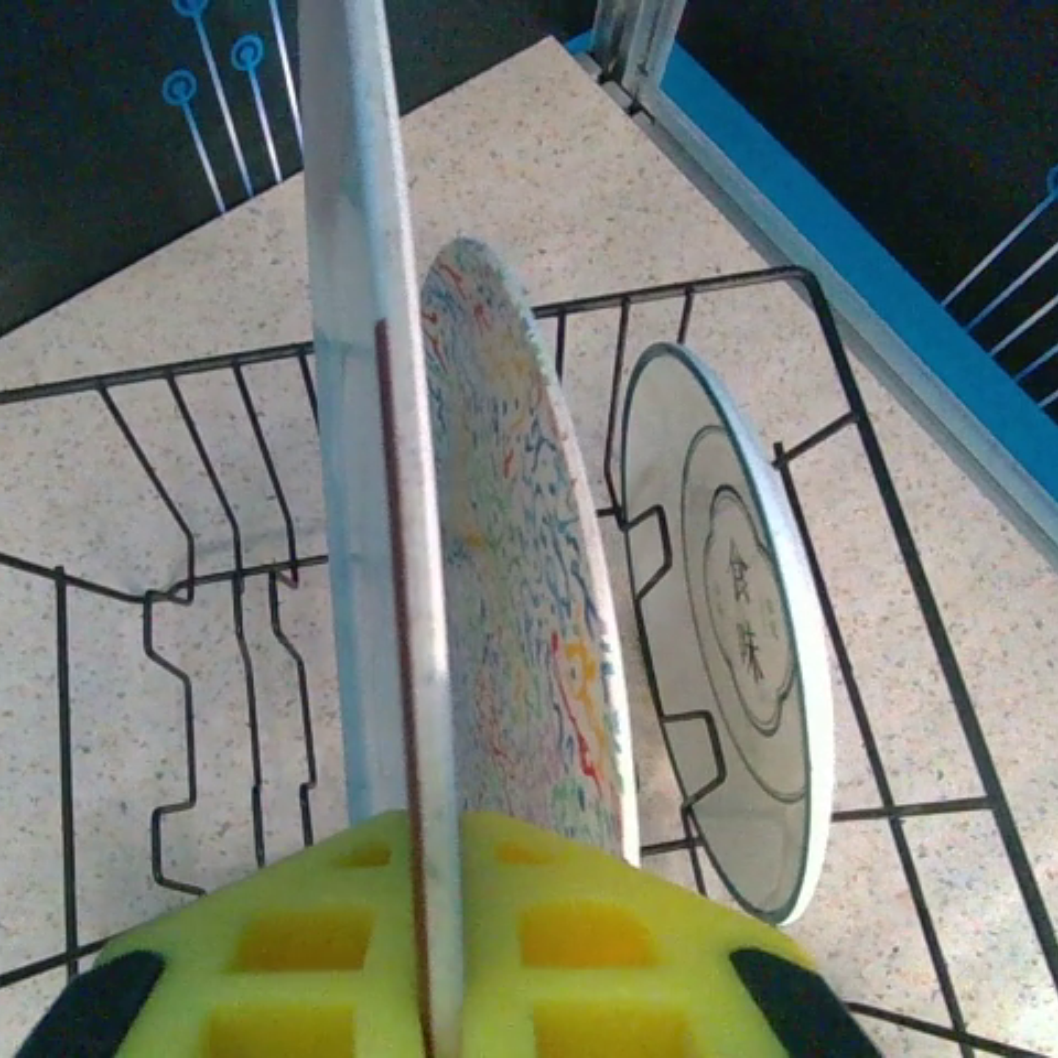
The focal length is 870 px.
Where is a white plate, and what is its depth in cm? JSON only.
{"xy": [708, 655], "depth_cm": 32.2}
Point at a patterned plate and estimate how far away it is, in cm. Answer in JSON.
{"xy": [532, 638], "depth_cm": 23.5}
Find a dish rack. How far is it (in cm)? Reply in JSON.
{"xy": [258, 567], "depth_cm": 41.4}
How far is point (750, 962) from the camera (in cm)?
6.1
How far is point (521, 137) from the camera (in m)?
0.50
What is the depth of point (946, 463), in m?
0.44
